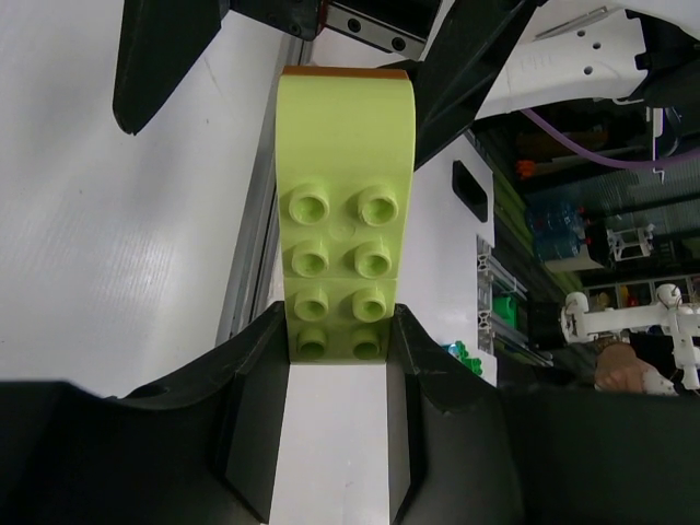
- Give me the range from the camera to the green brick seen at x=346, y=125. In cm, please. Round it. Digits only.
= 10
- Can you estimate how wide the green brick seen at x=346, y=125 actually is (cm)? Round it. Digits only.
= 3
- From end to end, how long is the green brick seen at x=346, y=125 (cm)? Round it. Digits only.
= 8
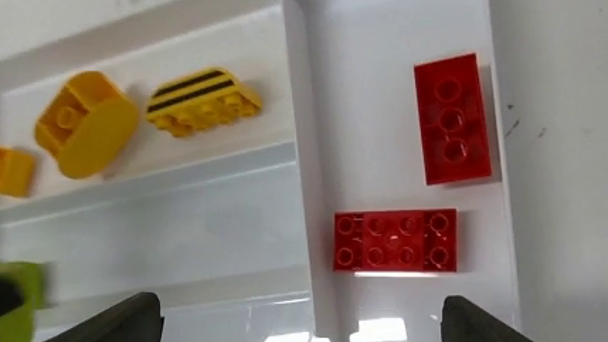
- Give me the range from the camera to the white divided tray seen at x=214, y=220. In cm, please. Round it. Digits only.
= 34
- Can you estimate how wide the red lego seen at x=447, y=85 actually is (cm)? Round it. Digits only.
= 3
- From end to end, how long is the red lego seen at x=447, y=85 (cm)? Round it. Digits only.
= 6
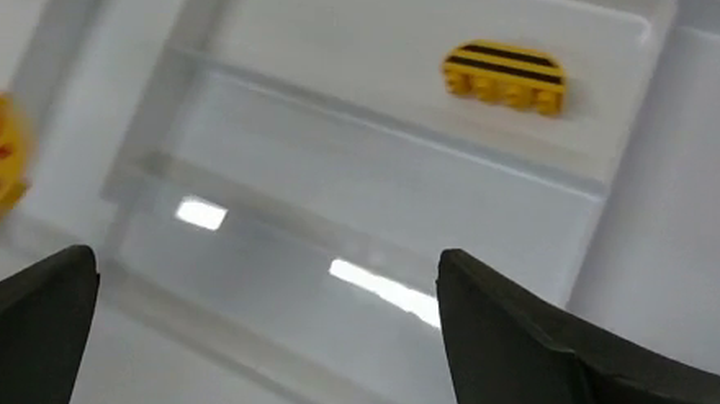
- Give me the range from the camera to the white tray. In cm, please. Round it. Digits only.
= 42
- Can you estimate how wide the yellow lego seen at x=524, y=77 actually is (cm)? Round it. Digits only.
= 3
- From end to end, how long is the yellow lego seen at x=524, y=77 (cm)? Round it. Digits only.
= 6
